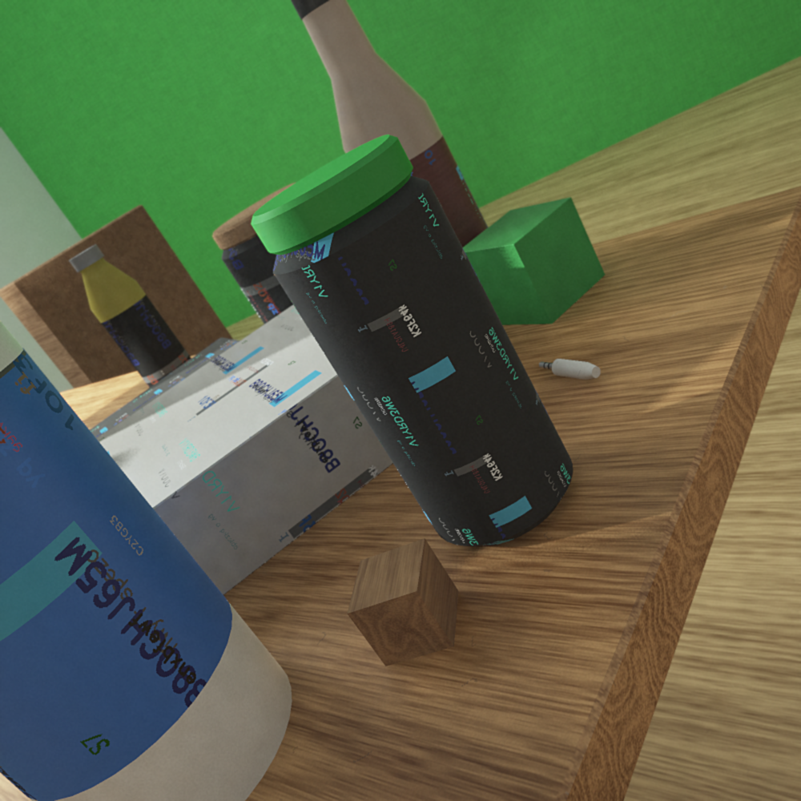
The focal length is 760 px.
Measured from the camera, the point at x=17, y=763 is twenty-three centimetres away.
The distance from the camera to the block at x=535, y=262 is forty-four centimetres.
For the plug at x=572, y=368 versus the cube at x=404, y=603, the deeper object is the plug.
